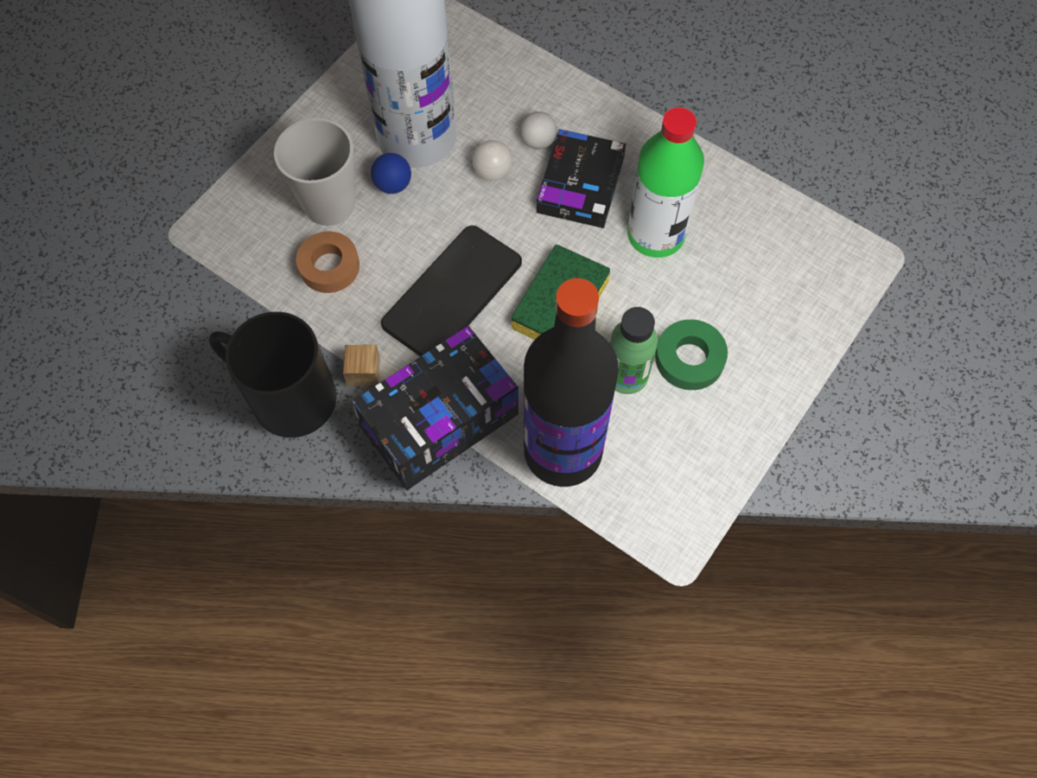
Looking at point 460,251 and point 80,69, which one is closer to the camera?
point 460,251

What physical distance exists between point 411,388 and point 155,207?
1.260 ft

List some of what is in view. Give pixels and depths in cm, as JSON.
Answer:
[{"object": "bottle", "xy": [665, 186], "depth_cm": 99.7}]

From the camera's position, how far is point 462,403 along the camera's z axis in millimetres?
973

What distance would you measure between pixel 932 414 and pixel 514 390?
1.349 feet

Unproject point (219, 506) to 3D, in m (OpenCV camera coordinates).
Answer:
(-0.475, 0.188, 1.700)

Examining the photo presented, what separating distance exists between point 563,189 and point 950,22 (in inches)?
20.39

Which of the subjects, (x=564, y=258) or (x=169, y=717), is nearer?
(x=564, y=258)

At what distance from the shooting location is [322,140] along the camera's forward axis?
1.093 meters

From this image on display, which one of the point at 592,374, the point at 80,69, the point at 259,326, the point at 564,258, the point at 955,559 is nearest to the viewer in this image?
the point at 592,374

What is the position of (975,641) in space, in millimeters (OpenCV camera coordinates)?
(687, 380, 1608)

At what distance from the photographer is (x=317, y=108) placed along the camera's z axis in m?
1.193

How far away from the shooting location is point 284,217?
1.135 m

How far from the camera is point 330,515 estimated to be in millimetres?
1693

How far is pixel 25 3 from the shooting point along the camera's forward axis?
1.258 metres

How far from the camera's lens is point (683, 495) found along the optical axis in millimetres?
1006

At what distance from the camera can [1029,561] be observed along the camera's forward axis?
165.8 cm

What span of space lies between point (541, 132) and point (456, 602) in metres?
0.790
